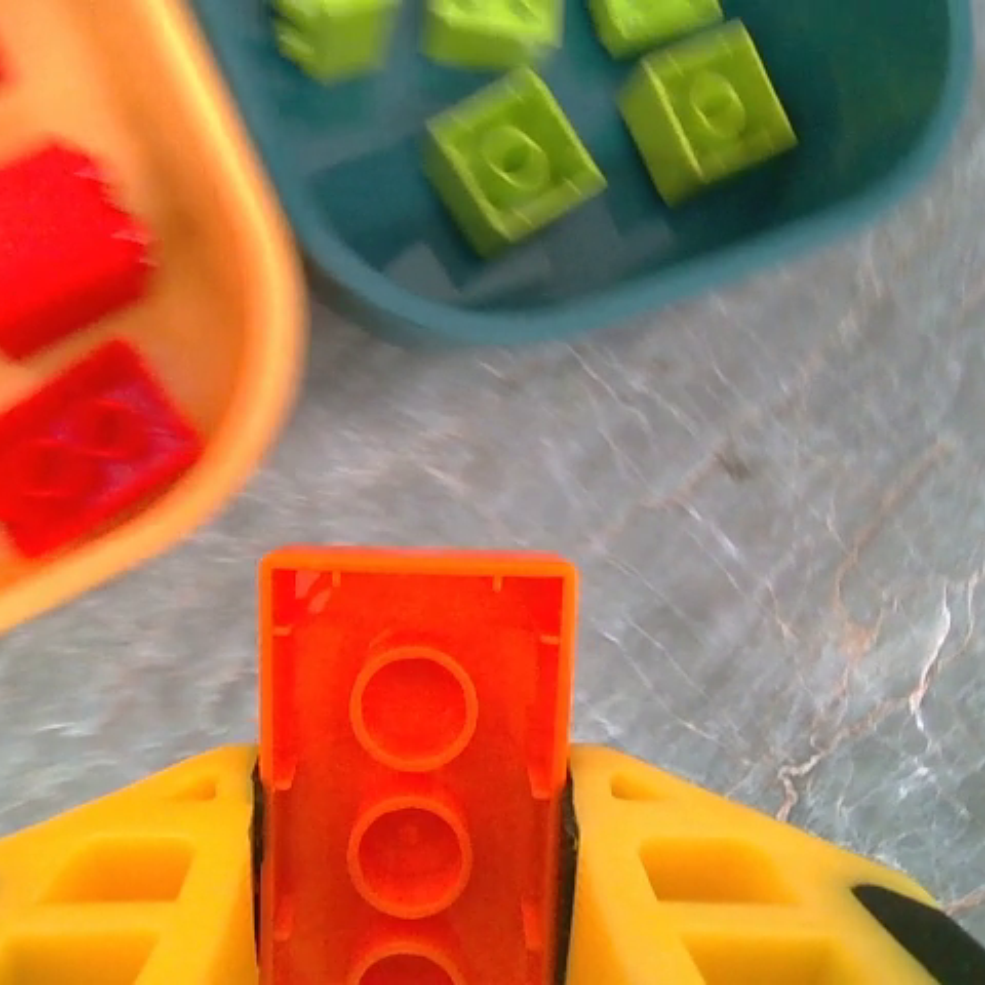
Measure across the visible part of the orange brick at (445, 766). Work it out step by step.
Actual size: about 3.0 cm
Edges: (261, 766), (567, 766)
Apparent size = 567 - 261 = 306 px
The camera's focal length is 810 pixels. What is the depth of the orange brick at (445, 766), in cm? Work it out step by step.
Distance = focal length * actual size / apparent size = 810 * 3.0 / 306 = 7.9 cm
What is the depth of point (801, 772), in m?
0.236
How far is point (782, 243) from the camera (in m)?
0.167
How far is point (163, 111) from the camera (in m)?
0.178
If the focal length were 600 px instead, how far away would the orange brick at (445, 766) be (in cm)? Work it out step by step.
Distance = focal length * actual size / apparent size = 600 * 3.0 / 306 = 5.9 cm
